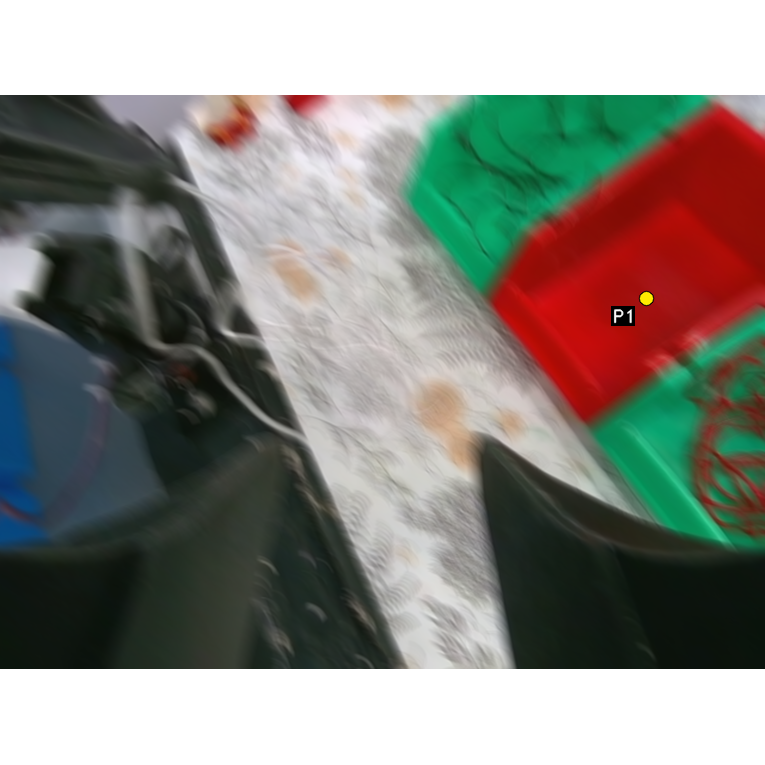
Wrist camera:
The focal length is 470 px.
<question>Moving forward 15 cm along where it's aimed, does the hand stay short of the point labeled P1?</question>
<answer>yes</answer>
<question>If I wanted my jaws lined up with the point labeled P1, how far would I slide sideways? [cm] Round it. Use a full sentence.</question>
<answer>To line the gripper up with the point labeled P1, it needs to move 20 cm to the right.</answer>
